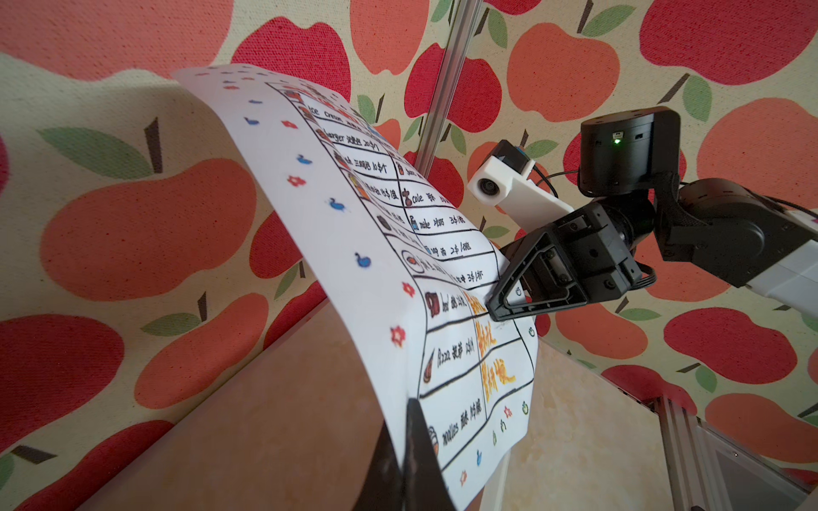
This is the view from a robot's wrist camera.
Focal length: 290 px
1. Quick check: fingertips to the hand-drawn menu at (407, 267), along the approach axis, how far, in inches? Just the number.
1.4
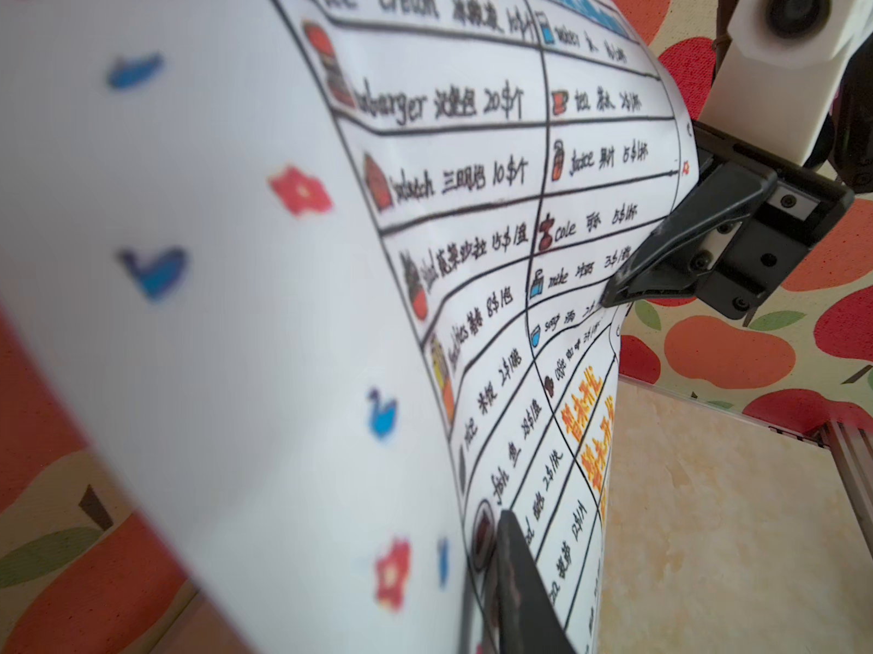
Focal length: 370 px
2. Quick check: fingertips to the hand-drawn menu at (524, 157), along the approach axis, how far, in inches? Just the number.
1.3
